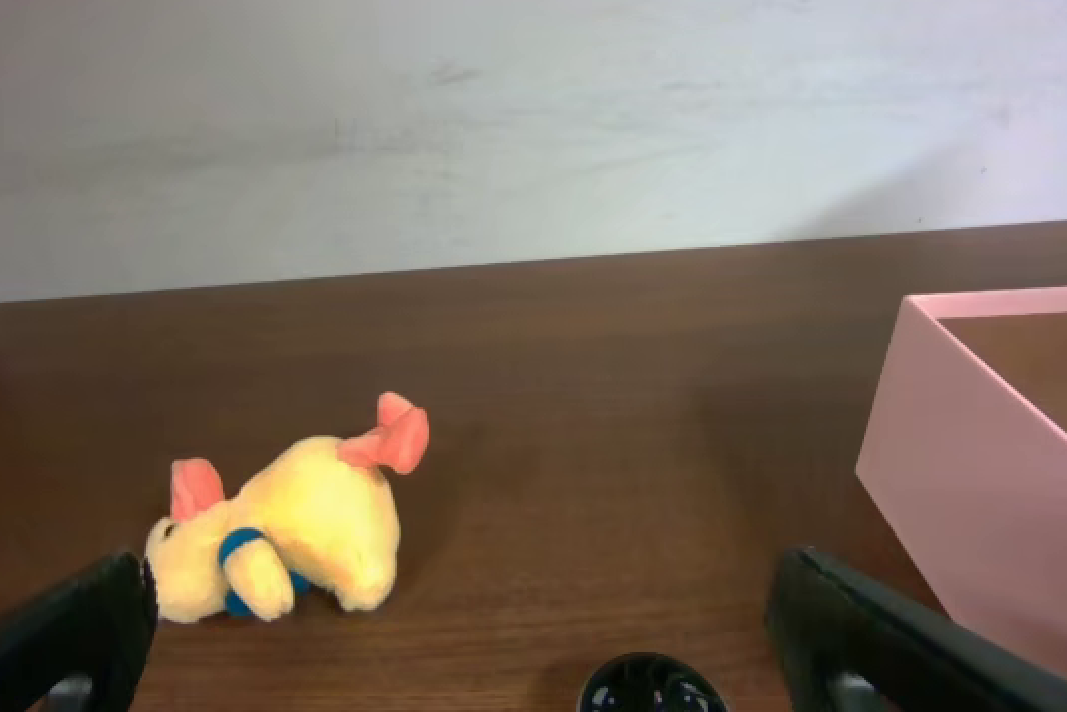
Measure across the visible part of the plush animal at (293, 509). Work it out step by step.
Real span ~ 11.6 cm
Endpoints: (158, 523), (391, 500)
Span in the image = sqrt((391 - 158)**2 + (523 - 500)**2) = 234 px
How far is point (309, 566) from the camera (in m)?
0.287
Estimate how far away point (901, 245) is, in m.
0.569
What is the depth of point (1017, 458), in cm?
21.4
